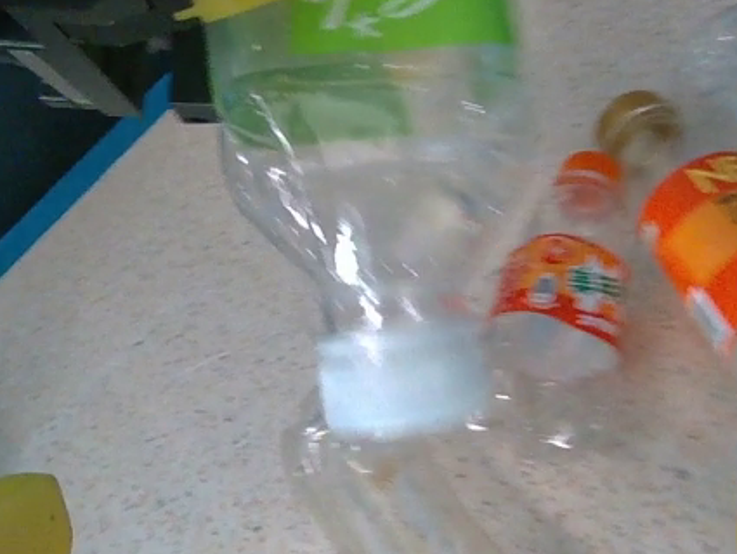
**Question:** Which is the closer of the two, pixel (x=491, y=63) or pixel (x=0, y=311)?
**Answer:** pixel (x=491, y=63)

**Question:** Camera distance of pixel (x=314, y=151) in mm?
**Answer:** 119

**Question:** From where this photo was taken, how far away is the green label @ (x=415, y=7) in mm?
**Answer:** 113

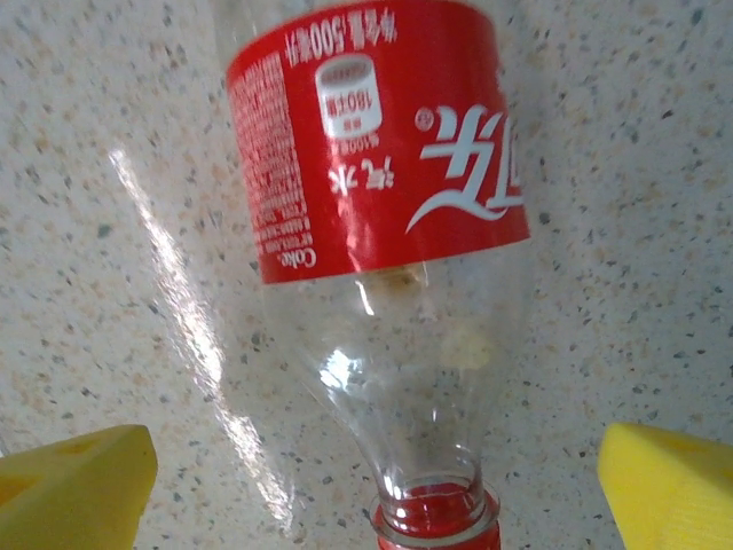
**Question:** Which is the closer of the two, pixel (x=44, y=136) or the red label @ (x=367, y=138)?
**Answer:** red label @ (x=367, y=138)

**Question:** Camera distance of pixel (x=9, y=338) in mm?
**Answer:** 141

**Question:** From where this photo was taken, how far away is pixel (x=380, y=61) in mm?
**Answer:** 75

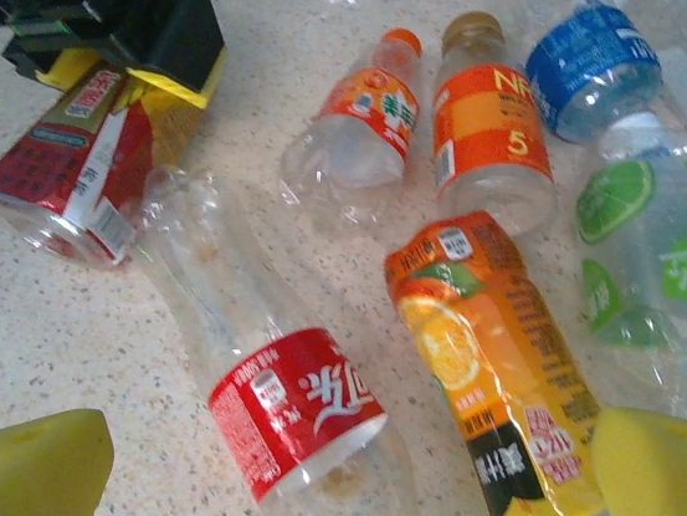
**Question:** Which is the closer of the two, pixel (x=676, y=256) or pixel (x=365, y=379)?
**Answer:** pixel (x=676, y=256)

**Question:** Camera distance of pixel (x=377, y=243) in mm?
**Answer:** 281

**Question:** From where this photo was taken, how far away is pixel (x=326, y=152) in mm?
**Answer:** 238

